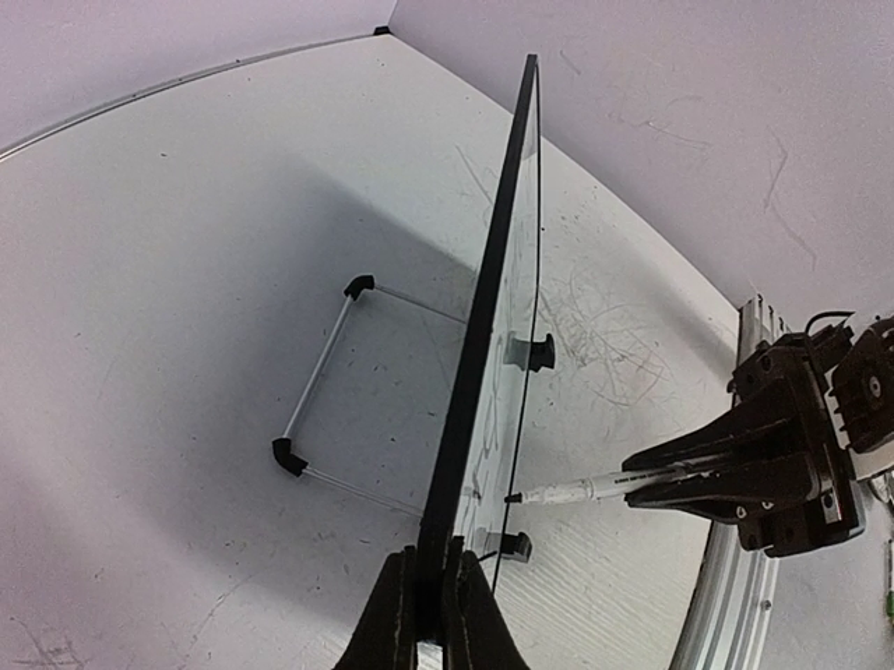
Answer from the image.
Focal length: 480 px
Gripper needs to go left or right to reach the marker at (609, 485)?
Looks like right.
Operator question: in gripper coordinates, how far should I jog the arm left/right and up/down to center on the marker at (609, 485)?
Move 6.8 centimeters right and 4.4 centimeters down.
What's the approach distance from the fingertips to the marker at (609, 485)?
Around 6.8 centimeters forward.
